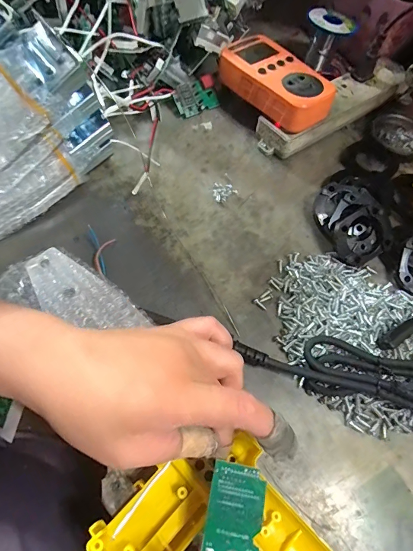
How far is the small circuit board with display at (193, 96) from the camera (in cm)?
40.2
